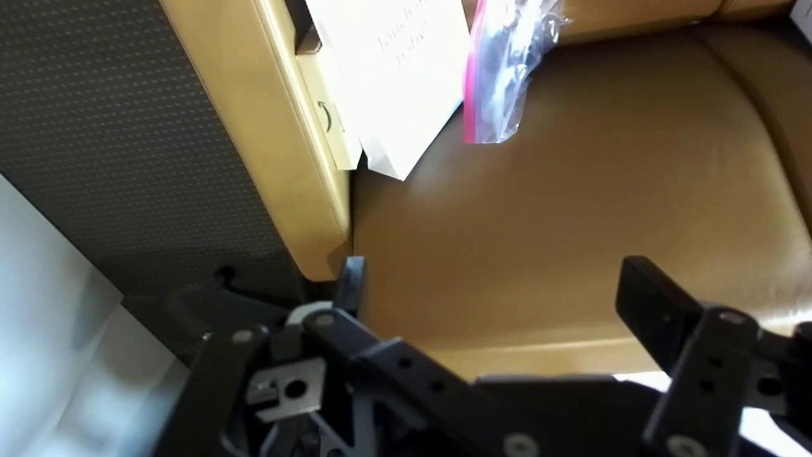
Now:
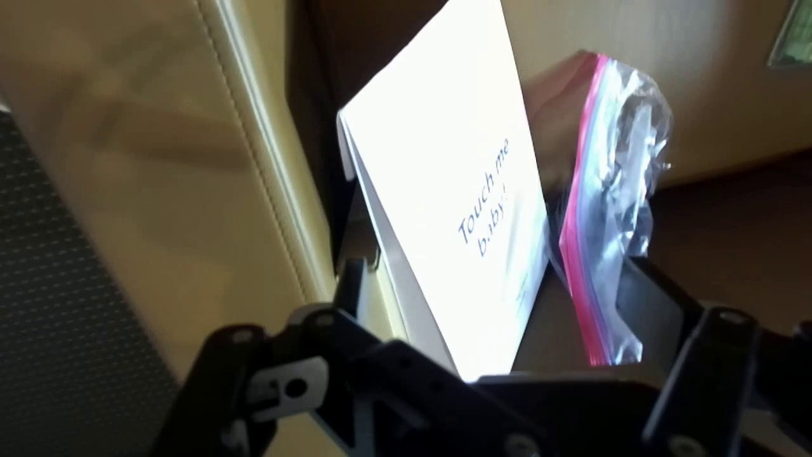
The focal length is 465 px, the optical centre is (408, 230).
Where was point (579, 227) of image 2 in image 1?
[479, 60]
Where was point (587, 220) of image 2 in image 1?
[486, 56]
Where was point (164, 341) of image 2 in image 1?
[204, 79]
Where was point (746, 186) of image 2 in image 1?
[648, 46]
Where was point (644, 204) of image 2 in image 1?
[534, 46]
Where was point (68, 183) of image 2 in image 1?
out of view
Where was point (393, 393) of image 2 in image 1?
on the gripper
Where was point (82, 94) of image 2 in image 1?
out of view
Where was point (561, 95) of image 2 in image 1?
out of view
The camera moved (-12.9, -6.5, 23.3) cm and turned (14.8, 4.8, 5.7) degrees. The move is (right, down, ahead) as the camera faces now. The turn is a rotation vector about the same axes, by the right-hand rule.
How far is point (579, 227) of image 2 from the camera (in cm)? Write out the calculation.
Same point in image 1: (479, 60)
Lens distortion: small
Without the rotation = (479, 60) rotated by (-14.8, -4.8, -5.7) degrees = (426, 184)
Shift in x = 426 - 579 = -153 px
Pixels from centre = 426 - 408 = 18 px
Depth = (focal length * move right - pixels from centre * move ahead) / shift = (465 * (-12.9) - 18 * 23.3) / (-153) = (-5998.5 - 419.4) / (-153) = -6417.9 / (-153) = 41.9 cm
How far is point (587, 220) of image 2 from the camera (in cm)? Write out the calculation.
Same point in image 1: (486, 56)
Lens distortion: small
Without the rotation = (486, 56) rotated by (-14.8, -4.8, -5.7) degrees = (432, 180)
Shift in x = 432 - 587 = -155 px
Pixels from centre = 432 - 408 = 24 px
Depth = (focal length * move right - pixels from centre * move ahead) / shift = (465 * (-12.9) - 24 * 23.3) / (-155) = (-5998.5 - 559.2) / (-155) = -6557.7 / (-155) = 42.3 cm
